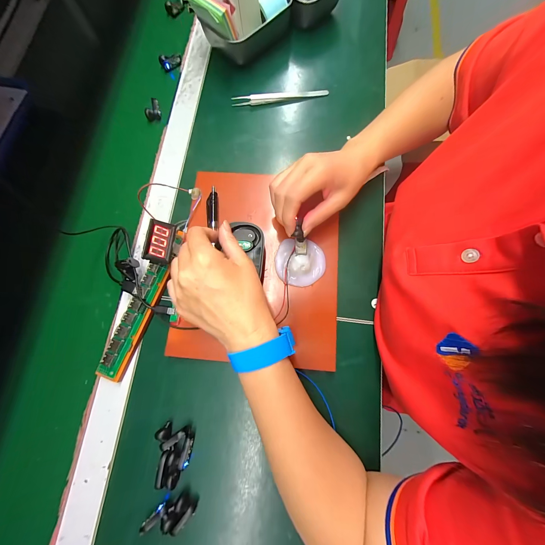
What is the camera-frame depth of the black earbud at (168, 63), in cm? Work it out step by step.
Edge pixels: (158, 60), (181, 60)
Actual size across the line of sight ≈ 4.0 cm
Apparent size = 181 − 158 = 23 px
Focal length ≈ 240 px
Depth = focal length × actual size ÷ apparent size = 240 × 4.0 ÷ 23 = 41.7 cm
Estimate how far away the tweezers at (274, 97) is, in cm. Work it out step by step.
Edge pixels: (232, 102), (329, 92)
Actual size across the line of sight ≈ 15.5 cm
Apparent size = √((329 − 232)² + (102 − 92)²) = 98 px
Depth = focal length × actual size ÷ apparent size = 240 × 15.5 ÷ 98 = 38.0 cm
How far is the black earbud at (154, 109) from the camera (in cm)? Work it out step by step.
Edge pixels: (153, 97), (153, 122)
Actual size across the line of sight ≈ 3.9 cm
Apparent size = 122 − 97 = 25 px
Depth = focal length × actual size ÷ apparent size = 240 × 3.9 ÷ 25 = 37.4 cm
